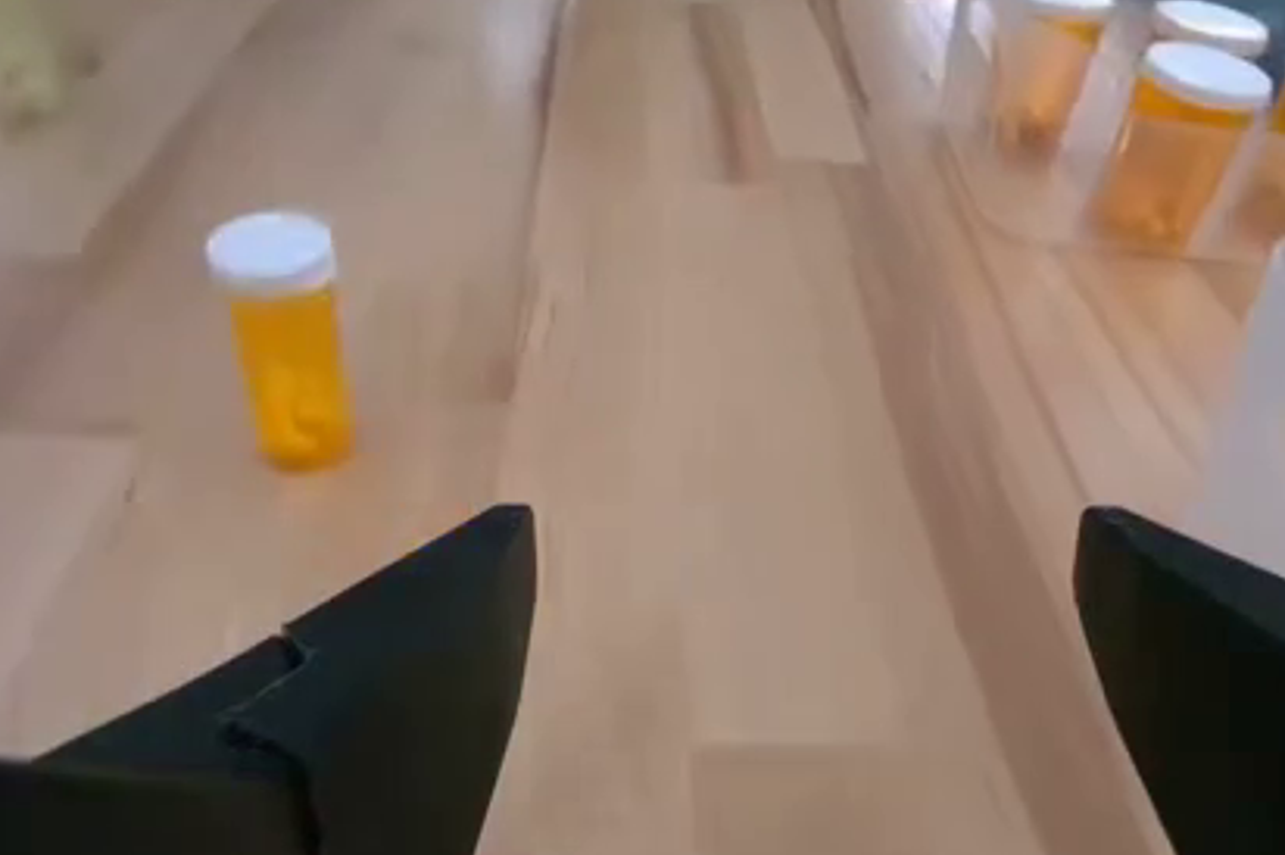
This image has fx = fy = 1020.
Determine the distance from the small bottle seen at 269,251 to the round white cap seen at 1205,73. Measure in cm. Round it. approx 31 centimetres
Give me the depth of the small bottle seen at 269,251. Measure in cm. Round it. The small bottle seen at 269,251 sits about 22 centimetres away.
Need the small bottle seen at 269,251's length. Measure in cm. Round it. About 6 centimetres, I think.
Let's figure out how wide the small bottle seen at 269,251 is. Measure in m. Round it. My estimate is 0.02 metres.
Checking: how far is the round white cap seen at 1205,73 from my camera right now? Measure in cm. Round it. Roughly 36 centimetres.
